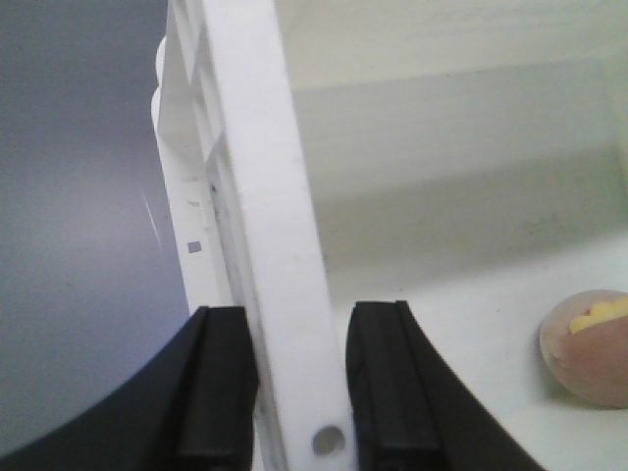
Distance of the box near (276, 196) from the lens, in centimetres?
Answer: Around 9.3 centimetres.
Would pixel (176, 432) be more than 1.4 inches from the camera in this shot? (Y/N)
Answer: Y
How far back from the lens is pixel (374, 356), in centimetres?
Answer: It's roughly 8.6 centimetres from the lens.
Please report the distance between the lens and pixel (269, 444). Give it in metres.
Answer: I'd say 0.107 metres.
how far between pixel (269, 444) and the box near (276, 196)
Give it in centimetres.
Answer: roughly 5.6 centimetres
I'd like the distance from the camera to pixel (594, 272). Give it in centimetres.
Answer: Roughly 38.0 centimetres.
